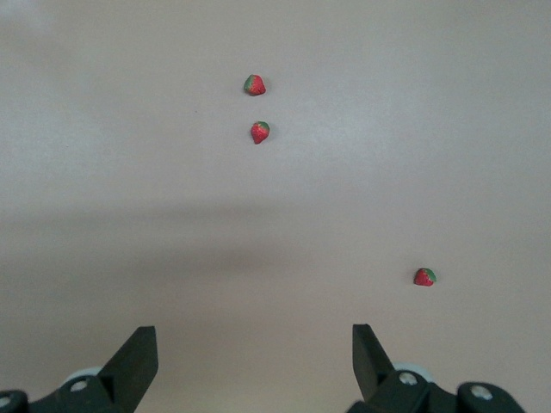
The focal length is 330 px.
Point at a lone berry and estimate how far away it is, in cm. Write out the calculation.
Position in the image: (424, 276)
Opposite edges: (415, 275), (436, 278)
Size in pixels = sqrt((436 - 415)^2 + (278 - 275)^2) = 21 px
Physical size: about 3.7 cm
Distance from the camera = focal length * physical size / size in pixels = 330 * 3.7 / 21 = 58.1 cm
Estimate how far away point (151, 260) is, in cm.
63.7
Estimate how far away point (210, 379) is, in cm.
67.1
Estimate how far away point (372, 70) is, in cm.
58.1
